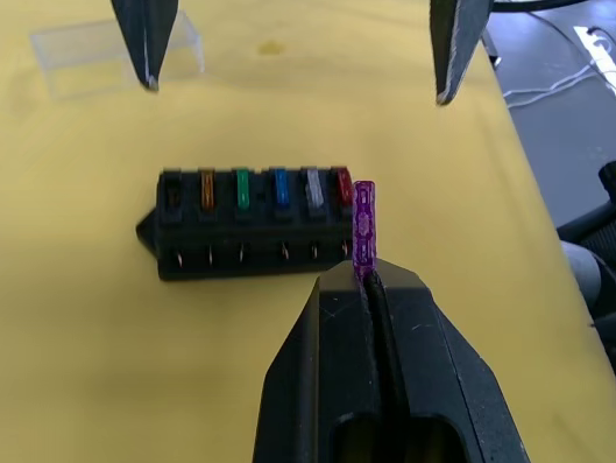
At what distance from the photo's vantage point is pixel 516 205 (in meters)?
0.265

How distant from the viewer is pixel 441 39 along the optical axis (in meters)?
0.110

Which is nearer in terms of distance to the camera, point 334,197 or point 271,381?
point 271,381

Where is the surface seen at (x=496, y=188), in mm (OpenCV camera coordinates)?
(113, -26, 272)

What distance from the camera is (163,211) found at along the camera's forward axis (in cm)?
19.3

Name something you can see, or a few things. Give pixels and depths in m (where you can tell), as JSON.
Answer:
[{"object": "purple fuse", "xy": [363, 224], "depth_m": 0.088}, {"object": "clear cover", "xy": [114, 55]}]

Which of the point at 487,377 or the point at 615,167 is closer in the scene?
the point at 487,377

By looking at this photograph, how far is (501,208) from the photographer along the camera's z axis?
10.33 inches

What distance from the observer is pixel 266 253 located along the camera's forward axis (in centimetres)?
20.9

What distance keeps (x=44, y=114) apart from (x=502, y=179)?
0.269 meters

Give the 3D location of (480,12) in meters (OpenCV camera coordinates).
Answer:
(0.039, -0.050, 0.103)

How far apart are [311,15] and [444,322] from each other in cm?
33.9

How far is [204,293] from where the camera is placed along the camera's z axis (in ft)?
0.683

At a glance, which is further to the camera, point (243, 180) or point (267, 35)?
point (267, 35)

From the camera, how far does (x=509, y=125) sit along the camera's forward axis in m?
0.310

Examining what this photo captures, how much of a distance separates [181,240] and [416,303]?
0.140m

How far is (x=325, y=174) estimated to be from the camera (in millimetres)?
219

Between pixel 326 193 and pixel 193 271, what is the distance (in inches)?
2.73
